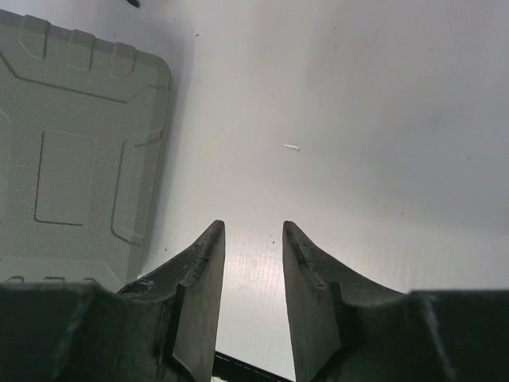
Find the depth of the grey case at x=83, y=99.

217 millimeters

Is the robot's tool lined up with the grey case, allowing 50 millimeters of error? (yes/no)

no

